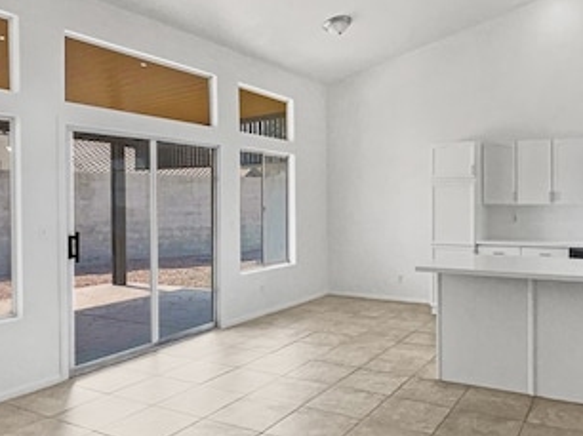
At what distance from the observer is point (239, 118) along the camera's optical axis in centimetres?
675

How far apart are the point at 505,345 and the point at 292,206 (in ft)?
14.6

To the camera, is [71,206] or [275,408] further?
[71,206]

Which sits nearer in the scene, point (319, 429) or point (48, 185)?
point (319, 429)

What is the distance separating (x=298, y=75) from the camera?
796 centimetres

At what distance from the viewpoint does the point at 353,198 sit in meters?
8.33

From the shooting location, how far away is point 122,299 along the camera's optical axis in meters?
5.33

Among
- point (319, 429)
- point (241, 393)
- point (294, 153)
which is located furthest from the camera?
point (294, 153)

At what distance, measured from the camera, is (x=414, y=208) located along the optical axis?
25.5 feet

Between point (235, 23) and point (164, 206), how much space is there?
211 cm

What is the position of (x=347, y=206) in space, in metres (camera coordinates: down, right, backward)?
(-0.15, 0.94, -8.39)

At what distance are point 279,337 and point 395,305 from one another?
2.39 meters

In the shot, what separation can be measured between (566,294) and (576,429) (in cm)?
97

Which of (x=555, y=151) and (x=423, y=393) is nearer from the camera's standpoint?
(x=423, y=393)

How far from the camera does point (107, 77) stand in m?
5.14

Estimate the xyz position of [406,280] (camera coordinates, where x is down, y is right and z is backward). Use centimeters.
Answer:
(98, 177, -777)

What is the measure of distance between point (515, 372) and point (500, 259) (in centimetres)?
96

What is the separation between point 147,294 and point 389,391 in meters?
2.76

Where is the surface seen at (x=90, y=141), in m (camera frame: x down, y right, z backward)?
(-0.65, -1.77, -5.01)

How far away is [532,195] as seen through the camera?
21.1ft

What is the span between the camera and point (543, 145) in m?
6.40

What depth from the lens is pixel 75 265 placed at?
4.71m

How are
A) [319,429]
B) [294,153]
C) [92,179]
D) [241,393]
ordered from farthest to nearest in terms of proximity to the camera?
[294,153] > [92,179] > [241,393] > [319,429]
